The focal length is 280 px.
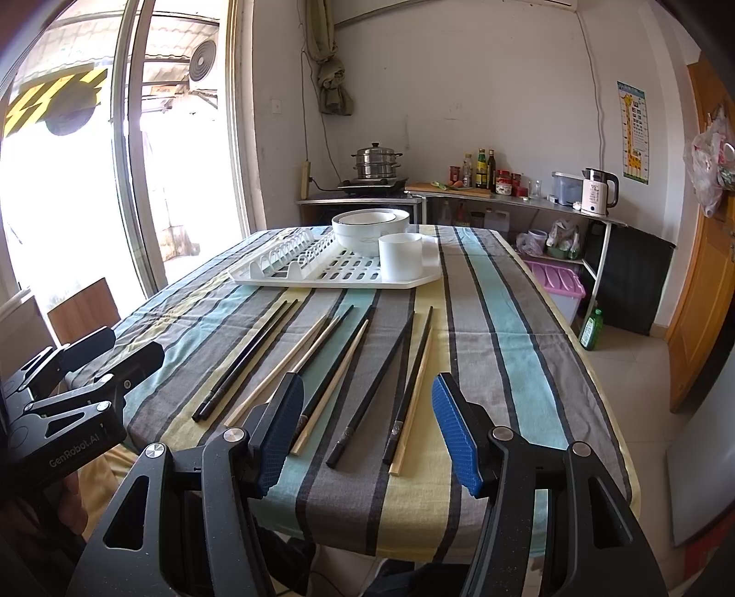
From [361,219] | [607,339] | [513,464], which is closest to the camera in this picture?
[513,464]

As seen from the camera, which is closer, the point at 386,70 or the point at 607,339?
the point at 607,339

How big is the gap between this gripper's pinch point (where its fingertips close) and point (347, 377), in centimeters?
14.3

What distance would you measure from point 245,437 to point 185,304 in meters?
0.46

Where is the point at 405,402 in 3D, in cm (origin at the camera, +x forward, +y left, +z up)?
(23.4, -3.5, -8.2)

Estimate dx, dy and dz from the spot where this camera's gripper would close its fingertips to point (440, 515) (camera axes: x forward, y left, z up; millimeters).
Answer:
(13, -47, -97)

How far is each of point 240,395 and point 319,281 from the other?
23.2 cm

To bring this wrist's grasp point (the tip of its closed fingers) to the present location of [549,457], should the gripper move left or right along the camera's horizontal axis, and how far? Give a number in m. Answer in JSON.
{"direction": "right", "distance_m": 0.056}

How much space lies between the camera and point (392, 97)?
146.3cm

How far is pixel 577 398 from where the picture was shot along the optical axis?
0.21 m

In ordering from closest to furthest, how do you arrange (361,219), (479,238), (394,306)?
1. (394,306)
2. (361,219)
3. (479,238)

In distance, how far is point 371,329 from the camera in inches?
13.29

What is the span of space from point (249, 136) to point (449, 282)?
4.326ft

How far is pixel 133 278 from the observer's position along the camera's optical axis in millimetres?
895

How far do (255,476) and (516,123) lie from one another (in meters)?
1.91

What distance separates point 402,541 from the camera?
0.14 m

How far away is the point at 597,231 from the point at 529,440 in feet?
5.54

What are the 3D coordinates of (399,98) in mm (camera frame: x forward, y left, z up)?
(1451, -222, 1360)

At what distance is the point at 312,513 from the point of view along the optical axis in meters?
0.15

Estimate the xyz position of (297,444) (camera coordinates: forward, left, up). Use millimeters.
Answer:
(200, 53, -107)

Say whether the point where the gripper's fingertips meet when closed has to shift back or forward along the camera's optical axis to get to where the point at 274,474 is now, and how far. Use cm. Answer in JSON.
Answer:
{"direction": "back", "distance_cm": 5.5}

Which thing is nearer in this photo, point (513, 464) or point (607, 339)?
point (513, 464)

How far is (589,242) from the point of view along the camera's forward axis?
4.193ft

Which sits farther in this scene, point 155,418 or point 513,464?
point 155,418

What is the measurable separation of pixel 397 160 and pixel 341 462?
184.3cm

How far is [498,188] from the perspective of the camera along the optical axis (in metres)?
1.38

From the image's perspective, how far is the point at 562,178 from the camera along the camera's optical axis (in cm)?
114.2
